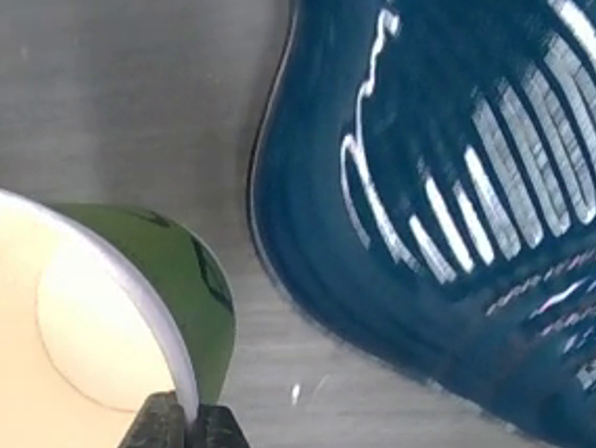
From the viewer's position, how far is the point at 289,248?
10.85 inches

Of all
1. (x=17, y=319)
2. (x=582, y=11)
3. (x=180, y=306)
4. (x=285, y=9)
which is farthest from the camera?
(x=285, y=9)

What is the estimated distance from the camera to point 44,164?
1.012 feet

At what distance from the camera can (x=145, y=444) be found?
0.113 meters

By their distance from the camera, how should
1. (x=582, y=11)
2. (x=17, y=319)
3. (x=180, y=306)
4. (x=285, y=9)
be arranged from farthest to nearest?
(x=285, y=9)
(x=582, y=11)
(x=17, y=319)
(x=180, y=306)

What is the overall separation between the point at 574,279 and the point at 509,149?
0.048m

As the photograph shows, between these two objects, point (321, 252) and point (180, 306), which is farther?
point (321, 252)

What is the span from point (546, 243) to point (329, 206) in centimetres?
7.2

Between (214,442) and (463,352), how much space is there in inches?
7.12

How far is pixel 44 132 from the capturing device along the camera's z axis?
1.006ft

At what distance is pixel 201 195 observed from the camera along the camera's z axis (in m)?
0.305

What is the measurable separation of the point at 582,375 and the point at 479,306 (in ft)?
0.132

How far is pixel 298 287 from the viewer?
10.86 inches

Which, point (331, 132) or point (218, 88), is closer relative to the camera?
point (331, 132)

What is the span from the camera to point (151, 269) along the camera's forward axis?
0.487ft

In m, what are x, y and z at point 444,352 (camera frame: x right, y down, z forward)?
(0.049, 0.044, 0.281)

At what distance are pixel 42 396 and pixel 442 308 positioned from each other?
0.141m

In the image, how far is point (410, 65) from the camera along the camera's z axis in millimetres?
274

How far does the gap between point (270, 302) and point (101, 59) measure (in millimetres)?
108

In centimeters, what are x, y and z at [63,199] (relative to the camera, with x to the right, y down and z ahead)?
(-9.0, -0.9, 31.0)

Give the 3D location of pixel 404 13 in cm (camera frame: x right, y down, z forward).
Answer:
(3.2, -6.5, 27.0)

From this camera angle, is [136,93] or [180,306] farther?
[136,93]

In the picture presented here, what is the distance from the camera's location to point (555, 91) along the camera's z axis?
271 mm
